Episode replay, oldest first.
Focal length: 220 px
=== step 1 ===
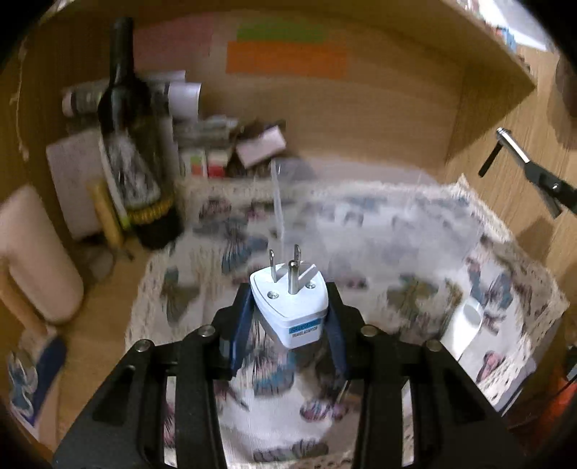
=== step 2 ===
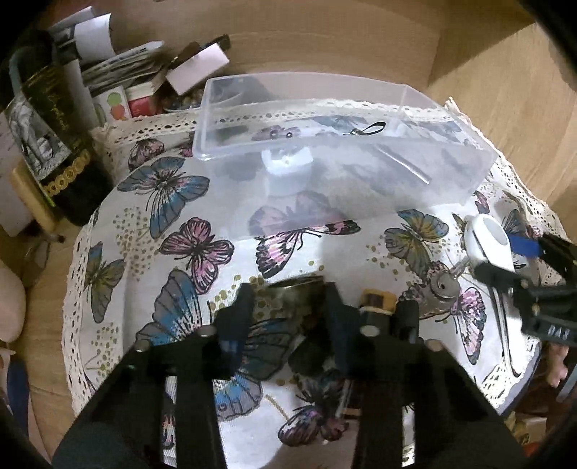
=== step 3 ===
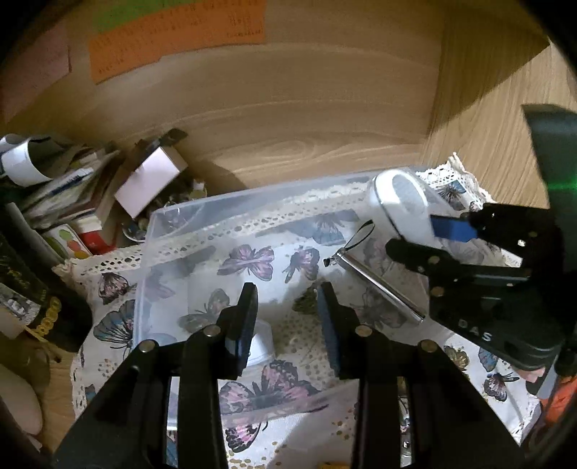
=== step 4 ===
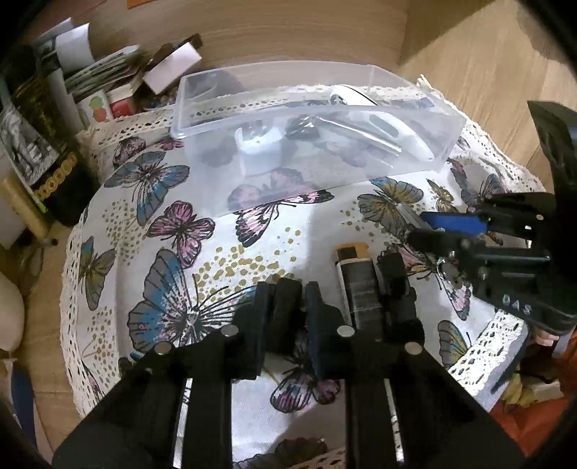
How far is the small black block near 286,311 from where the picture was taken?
I'd estimate 4.4 inches.
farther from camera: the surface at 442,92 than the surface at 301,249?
Yes.
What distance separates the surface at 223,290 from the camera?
4.9 inches or so.
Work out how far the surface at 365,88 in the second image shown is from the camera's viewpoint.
About 8.9 inches from the camera.
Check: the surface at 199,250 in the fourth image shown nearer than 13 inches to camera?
Yes.
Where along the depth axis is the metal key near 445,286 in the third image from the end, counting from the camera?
5.3 inches, roughly.
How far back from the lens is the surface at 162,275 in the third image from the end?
It's about 5.0 inches away.
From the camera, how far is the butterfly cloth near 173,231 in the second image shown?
I'd estimate 5.9 inches.
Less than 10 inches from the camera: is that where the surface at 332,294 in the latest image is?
Yes.
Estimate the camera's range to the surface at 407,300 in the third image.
I'd estimate 6.7 inches.
